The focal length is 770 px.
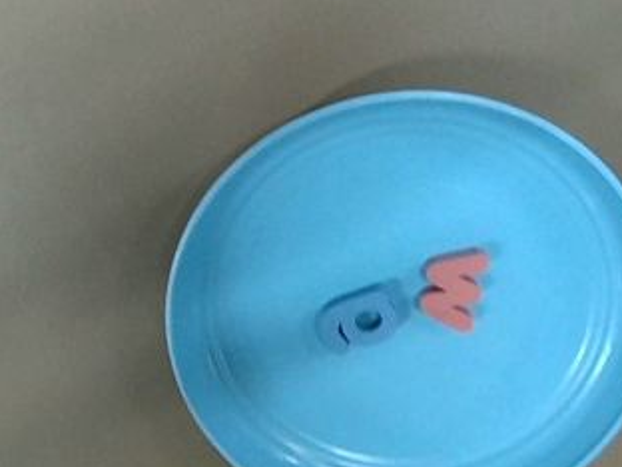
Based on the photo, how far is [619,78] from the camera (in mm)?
292

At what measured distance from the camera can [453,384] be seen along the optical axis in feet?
1.10

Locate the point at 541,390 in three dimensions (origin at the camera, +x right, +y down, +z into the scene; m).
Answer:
(0.100, 0.068, 0.332)

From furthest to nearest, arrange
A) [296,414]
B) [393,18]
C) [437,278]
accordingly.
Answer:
1. [296,414]
2. [437,278]
3. [393,18]

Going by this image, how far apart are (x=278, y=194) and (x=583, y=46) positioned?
12.9cm

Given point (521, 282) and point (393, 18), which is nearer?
point (393, 18)

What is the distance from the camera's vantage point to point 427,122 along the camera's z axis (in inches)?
11.57

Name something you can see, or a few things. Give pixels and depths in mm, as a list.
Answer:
- red letter [453, 286]: 315 mm
- blue letter [359, 320]: 327 mm
- blue plate [535, 376]: 331 mm

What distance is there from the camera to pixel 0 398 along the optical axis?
35.7 centimetres

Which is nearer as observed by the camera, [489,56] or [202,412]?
[489,56]

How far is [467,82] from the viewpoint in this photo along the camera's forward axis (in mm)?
295

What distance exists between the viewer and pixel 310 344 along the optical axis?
1.095 ft

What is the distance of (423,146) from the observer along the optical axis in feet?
0.98

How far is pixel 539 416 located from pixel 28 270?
23.1 cm

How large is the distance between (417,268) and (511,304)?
43 millimetres

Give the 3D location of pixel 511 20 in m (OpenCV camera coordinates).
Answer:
(0.074, -0.078, 0.286)

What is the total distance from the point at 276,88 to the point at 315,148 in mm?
28

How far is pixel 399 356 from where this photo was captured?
333mm
